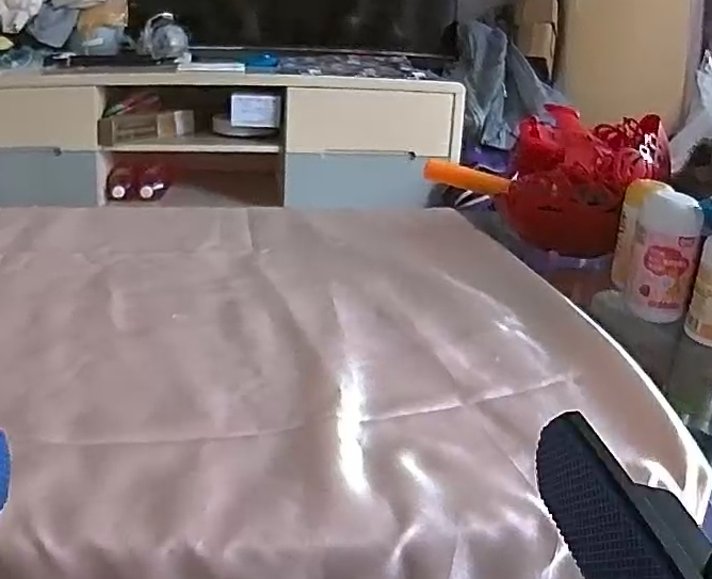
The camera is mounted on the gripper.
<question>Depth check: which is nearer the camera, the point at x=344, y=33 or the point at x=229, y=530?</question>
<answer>point at x=229, y=530</answer>
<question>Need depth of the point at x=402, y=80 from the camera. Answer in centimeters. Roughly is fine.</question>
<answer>169</answer>
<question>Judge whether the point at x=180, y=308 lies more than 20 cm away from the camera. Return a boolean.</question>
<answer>True</answer>
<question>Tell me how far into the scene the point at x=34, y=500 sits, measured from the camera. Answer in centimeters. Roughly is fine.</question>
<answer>28</answer>
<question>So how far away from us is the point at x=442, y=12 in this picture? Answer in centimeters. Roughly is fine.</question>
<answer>205</answer>
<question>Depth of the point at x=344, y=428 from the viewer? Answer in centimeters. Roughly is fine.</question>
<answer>36</answer>
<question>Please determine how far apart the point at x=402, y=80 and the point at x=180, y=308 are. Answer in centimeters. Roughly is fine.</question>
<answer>136</answer>
